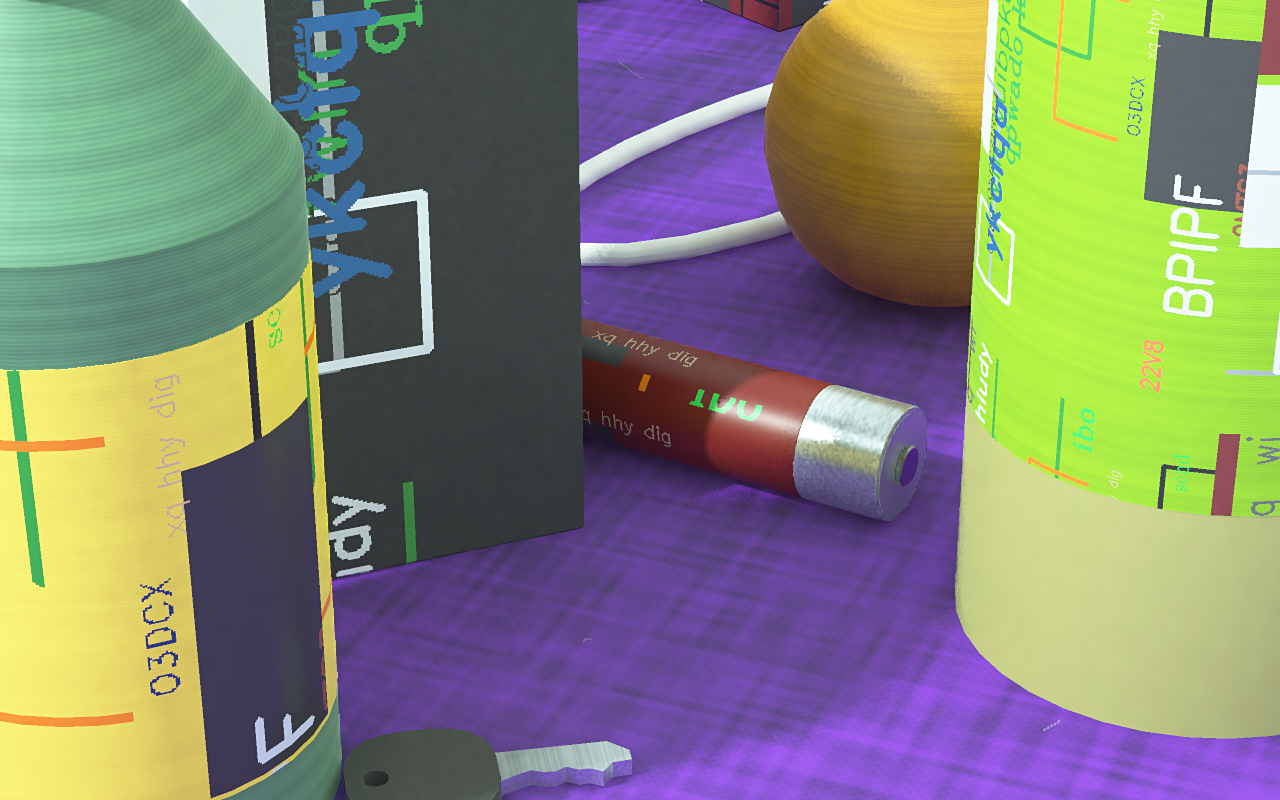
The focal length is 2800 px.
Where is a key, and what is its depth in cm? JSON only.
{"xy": [470, 766], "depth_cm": 42.2}
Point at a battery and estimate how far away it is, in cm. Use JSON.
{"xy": [752, 422], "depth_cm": 49.2}
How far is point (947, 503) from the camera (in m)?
0.499
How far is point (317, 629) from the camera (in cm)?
40.4
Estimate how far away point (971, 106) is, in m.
0.528
